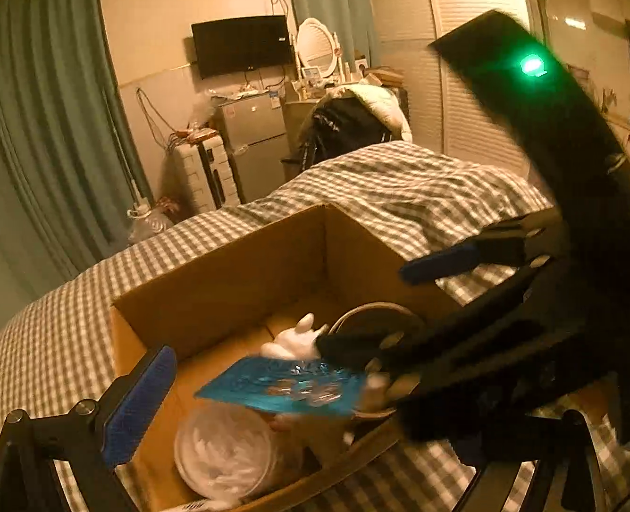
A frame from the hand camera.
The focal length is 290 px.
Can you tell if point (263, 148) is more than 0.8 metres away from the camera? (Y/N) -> Y
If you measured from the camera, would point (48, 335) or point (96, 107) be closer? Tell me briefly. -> Point (48, 335), it seems.
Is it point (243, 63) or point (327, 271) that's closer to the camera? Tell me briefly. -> Point (327, 271), I think.
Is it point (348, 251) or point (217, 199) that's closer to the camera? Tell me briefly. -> Looks like point (348, 251).
